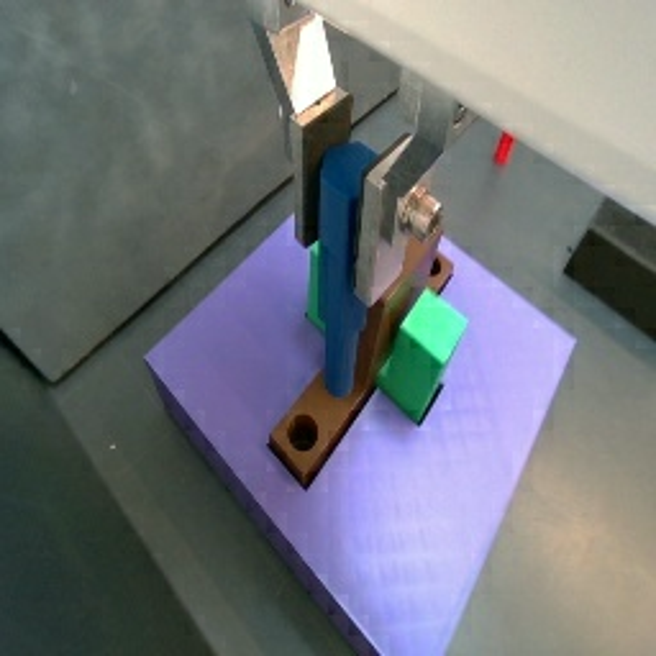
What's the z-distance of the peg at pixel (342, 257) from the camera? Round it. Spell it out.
Fourteen centimetres.
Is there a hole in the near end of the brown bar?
Yes, there is.
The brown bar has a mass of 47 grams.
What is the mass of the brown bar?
The brown bar has a mass of 47 grams.
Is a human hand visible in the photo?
No, there is no human hand visible in the photo.
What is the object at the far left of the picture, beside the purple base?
A dark grey flat panel
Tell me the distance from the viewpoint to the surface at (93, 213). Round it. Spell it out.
Thirty-three centimetres.
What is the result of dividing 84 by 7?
The result of dividing 84 by 7 is 12.
